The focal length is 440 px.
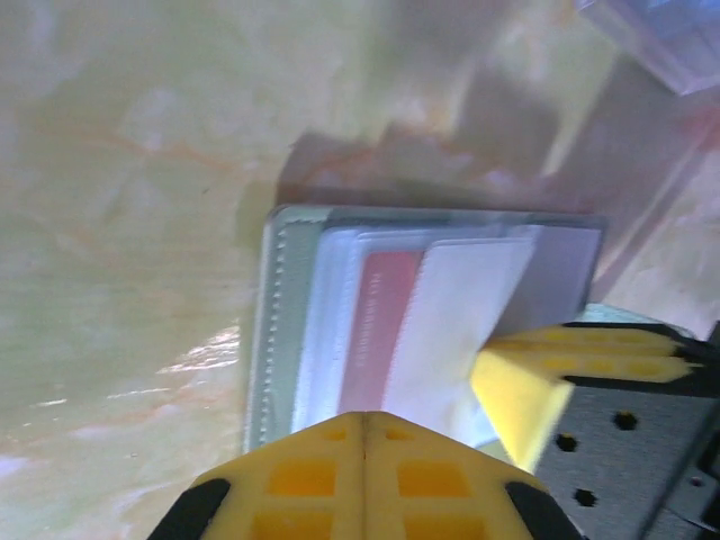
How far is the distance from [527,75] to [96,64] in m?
0.119

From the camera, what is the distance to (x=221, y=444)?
0.380 feet

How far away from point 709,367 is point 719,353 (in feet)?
0.087

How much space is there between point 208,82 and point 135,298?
0.046 meters

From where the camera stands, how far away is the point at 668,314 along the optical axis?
299 millimetres

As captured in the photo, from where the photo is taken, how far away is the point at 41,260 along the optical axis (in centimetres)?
7.9

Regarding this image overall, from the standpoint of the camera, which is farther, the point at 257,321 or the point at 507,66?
the point at 507,66

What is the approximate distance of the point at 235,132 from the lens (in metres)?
0.092

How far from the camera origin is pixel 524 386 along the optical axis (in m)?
0.134

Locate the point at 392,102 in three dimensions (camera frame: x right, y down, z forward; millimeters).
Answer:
(8, -42, 112)

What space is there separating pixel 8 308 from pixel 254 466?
53 mm

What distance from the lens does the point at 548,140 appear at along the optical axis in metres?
0.156

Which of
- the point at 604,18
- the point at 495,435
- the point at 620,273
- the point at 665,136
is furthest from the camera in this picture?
the point at 620,273

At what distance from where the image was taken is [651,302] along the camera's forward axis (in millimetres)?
272

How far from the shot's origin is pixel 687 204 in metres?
0.253

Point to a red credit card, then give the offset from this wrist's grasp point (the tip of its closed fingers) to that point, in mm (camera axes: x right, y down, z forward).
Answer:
[377,327], offset (4, -13, 29)

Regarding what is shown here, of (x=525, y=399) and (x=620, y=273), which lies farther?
(x=620, y=273)

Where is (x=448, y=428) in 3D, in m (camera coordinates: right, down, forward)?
(0.033, 0.059, 0.164)
